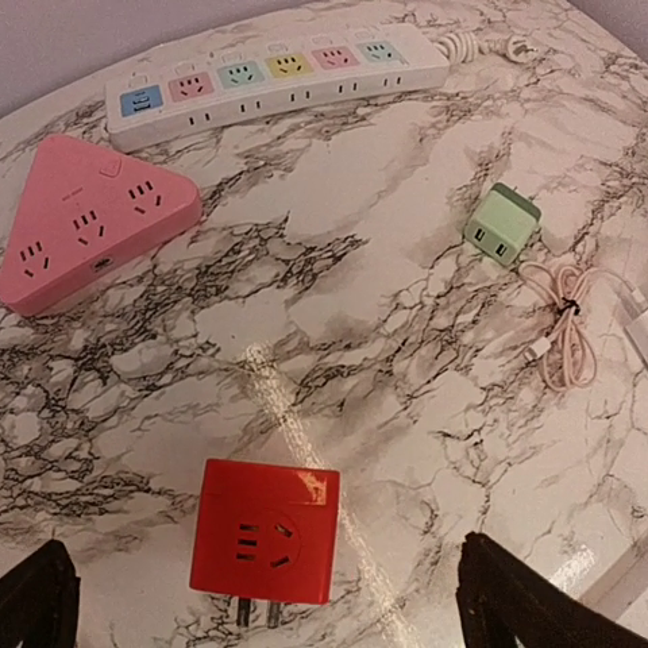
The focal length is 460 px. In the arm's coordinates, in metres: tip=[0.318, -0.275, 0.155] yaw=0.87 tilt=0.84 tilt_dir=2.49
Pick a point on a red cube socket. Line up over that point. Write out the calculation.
Red cube socket: at (267, 523)
Where the gripper would land: (279, 548)
Gap right in the image ≈ -0.005 m
Gap up in the image ≈ 0.010 m
Image right, in the arm's axes = (cos(yaw), sin(yaw)) = (cos(0.87), sin(0.87)) = (0.645, 0.764)
Image up, in the arm's axes = (-sin(yaw), cos(yaw)) = (-0.764, 0.645)
Move = gap right * image right + gap up * image up = -0.005 * (0.645, 0.764) + 0.010 * (-0.764, 0.645) = (-0.011, 0.003) m
Target = tip + move = (0.318, -0.275) + (-0.011, 0.003) = (0.307, -0.272) m
Distance to move = sqrt((-0.011)^2 + 0.003^2) = 0.011 m
Lined up before moving (within 0.02 m)? 0.011 < 0.02, so yes
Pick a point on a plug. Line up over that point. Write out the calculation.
Plug: at (501, 226)
Where the gripper would land: (279, 548)
Gap right in the image ≈ 0.150 m
Gap up in the image ≈ 0.182 m
Image right, in the arm's axes = (cos(yaw), sin(yaw)) = (cos(0.87), sin(0.87)) = (0.645, 0.764)
Image up, in the arm's axes = (-sin(yaw), cos(yaw)) = (-0.764, 0.645)
Move = gap right * image right + gap up * image up = 0.150 * (0.645, 0.764) + 0.182 * (-0.764, 0.645) = (-0.042, 0.232) m
Target = tip + move = (0.318, -0.275) + (-0.042, 0.232) = (0.276, -0.043) m
Distance to move = sqrt((-0.042)^2 + 0.232^2) = 0.236 m
Lined up before moving (within 0.02 m)? 0.236 >= 0.02, so no
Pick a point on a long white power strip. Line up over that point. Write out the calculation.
Long white power strip: at (258, 80)
Where the gripper would land: (279, 548)
Gap right in the image ≈ -0.009 m
Gap up in the image ≈ 0.331 m
Image right, in the arm's axes = (cos(yaw), sin(yaw)) = (cos(0.87), sin(0.87)) = (0.645, 0.764)
Image up, in the arm's axes = (-sin(yaw), cos(yaw)) = (-0.764, 0.645)
Move = gap right * image right + gap up * image up = -0.009 * (0.645, 0.764) + 0.331 * (-0.764, 0.645) = (-0.259, 0.207) m
Target = tip + move = (0.318, -0.275) + (-0.259, 0.207) = (0.059, -0.068) m
Distance to move = sqrt((-0.259)^2 + 0.207^2) = 0.332 m
Lined up before moving (within 0.02 m)? 0.332 >= 0.02, so no
